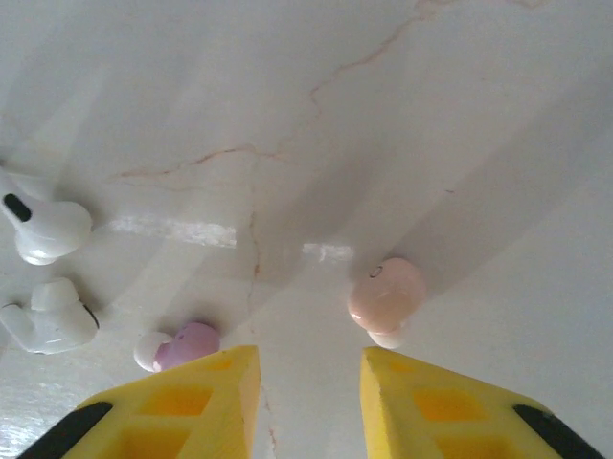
**Which direction word would guide someone correctly about where the pink earbud located at (387, 298) is relative to the purple earbud located at (187, 344), right or left?**
right

**Is it true or false that the pink earbud located at (387, 298) lies on the side of the purple earbud located at (187, 344) opposite the left?**
true

